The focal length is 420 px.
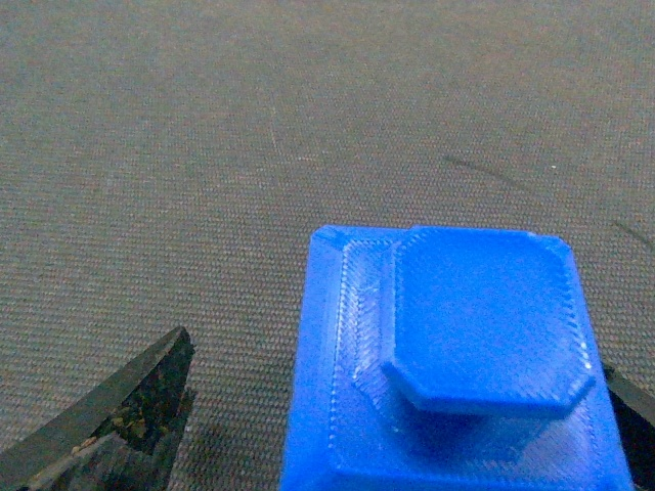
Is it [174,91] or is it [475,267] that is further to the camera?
[174,91]

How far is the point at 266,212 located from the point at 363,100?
83 mm

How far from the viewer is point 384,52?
23.0 centimetres

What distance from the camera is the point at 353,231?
0.077 meters

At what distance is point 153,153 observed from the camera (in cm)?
18.5

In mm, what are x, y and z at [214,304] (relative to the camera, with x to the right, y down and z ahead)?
(-42, 16, 141)

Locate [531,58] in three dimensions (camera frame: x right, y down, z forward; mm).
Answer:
(106, -109, 226)

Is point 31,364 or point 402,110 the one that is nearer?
point 31,364

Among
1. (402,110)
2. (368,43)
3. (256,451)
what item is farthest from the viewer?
(368,43)

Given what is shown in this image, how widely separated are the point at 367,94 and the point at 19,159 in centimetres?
16.4

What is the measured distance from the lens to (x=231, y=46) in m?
0.238

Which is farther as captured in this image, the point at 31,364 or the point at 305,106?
the point at 305,106

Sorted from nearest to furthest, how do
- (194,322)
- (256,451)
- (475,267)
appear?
1. (475,267)
2. (256,451)
3. (194,322)

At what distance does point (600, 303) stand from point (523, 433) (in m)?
0.102

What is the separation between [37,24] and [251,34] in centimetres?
13.3

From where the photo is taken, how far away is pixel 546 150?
0.595 feet

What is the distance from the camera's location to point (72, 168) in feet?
0.595

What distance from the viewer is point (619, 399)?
76 mm

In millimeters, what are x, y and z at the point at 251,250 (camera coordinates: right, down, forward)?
(-32, -2, 154)

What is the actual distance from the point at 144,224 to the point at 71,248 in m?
0.028

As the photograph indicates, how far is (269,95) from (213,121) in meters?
0.032

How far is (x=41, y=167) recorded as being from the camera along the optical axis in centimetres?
18.2

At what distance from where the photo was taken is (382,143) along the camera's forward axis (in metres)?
0.186
